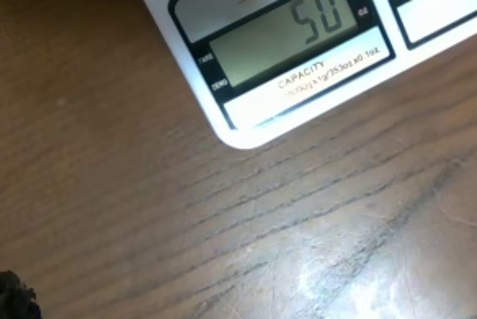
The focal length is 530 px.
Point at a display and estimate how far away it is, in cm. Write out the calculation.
Pixel: (312, 20)
Endpoints: (222, 66), (346, 4)
Apparent size = √((346 − 222)² + (66 − 4)²) = 139 px
Physical size ≈ 5.0 cm
Distance = focal length × physical size / apparent size = 530 × 5.0 / 139 = 19.1 cm
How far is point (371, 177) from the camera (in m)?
0.22
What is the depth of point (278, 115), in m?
0.20
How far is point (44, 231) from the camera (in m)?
0.20
